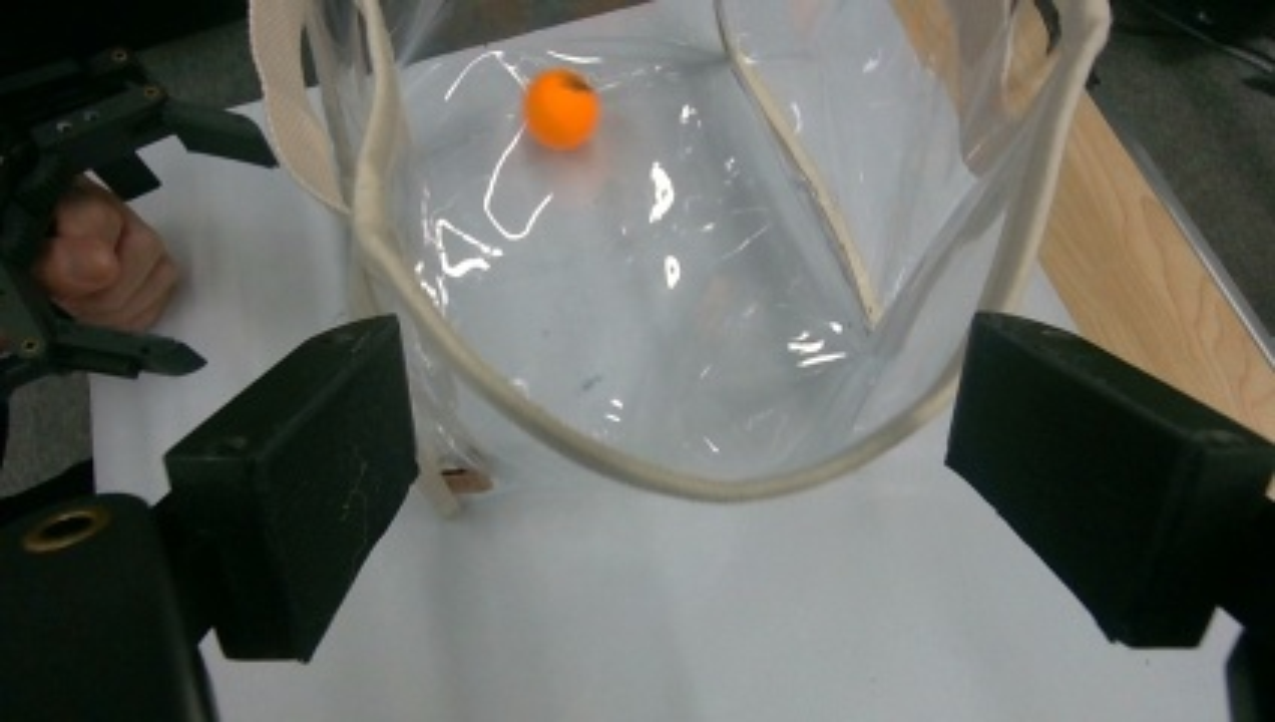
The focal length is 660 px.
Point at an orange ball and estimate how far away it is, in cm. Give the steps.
Pixel: (560, 103)
Edge pixels: (562, 70), (562, 148)
Span in pixels = 148 − 70 = 78 px
True span ≈ 4.2 cm
Depth = focal length × true span / span in pixels = 660 × 4.2 / 78 = 35.5 cm
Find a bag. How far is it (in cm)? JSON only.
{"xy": [687, 293], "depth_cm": 34.6}
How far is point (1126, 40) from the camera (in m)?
1.207
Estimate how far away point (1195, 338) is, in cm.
35.3
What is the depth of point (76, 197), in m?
0.272
